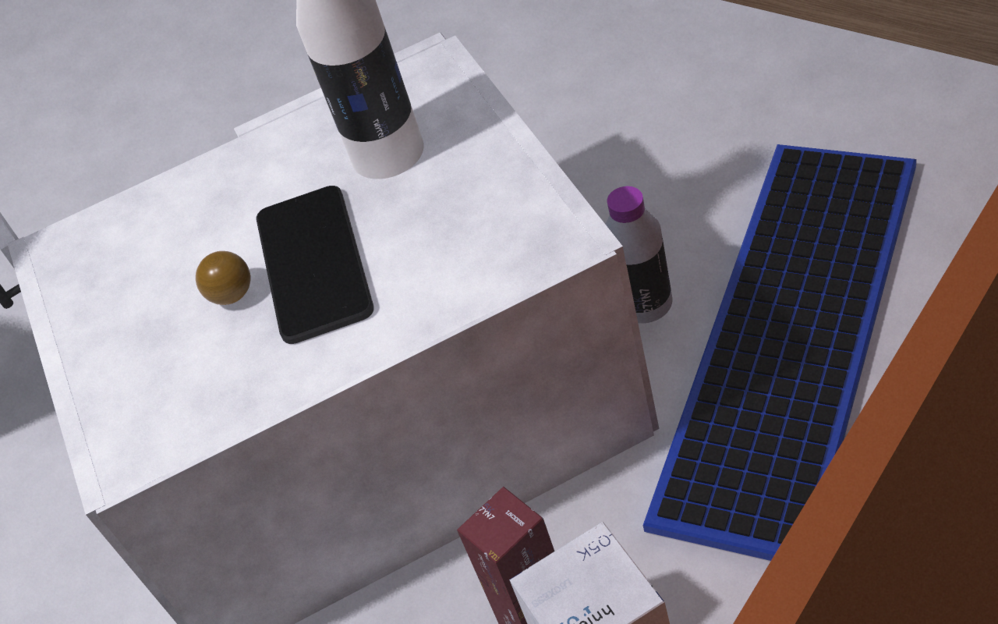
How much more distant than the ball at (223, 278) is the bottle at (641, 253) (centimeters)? 16.0
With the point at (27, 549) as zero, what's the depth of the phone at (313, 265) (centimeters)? -18.4
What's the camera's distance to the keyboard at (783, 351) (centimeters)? 110.9
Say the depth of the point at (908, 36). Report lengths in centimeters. 269.0
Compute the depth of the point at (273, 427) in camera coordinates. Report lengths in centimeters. 90.0
